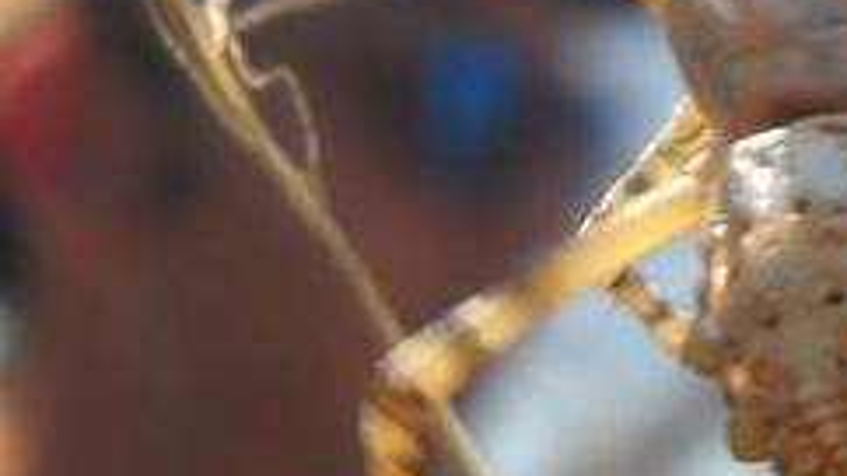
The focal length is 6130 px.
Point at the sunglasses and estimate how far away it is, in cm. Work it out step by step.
Location: (470, 106)
Edge pixels: (330, 64), (589, 145)
Span in pixels = √((589 - 330)² + (145 - 64)²) = 271 px
Real span ≈ 9.0 cm
Distance from the camera = focal length · real span / span in pixels = 6130 · 9.0 / 271 = 203.6 cm
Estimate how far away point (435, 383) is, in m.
0.571
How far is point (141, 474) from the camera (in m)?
1.913
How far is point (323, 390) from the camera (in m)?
1.926
